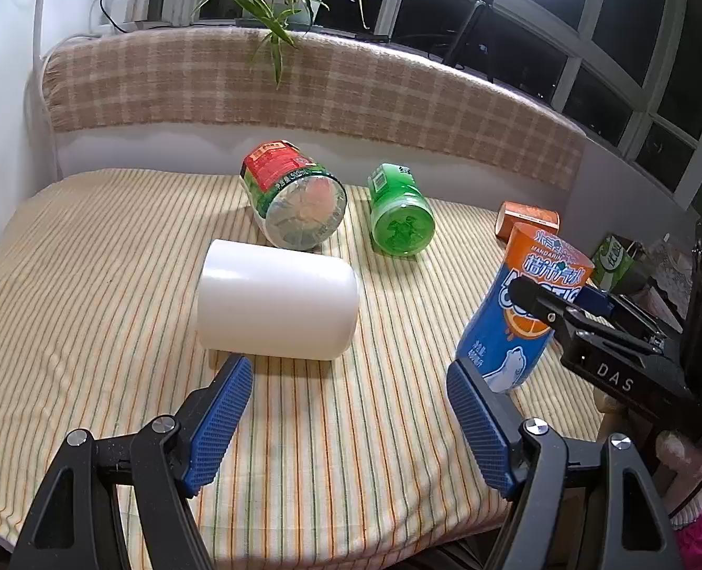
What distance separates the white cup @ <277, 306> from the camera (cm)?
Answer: 17.3 centimetres
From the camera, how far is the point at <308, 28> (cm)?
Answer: 36.8 centimetres
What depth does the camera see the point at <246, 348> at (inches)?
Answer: 7.3 inches
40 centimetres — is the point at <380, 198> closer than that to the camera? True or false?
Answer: true
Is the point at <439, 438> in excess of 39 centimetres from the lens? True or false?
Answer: false
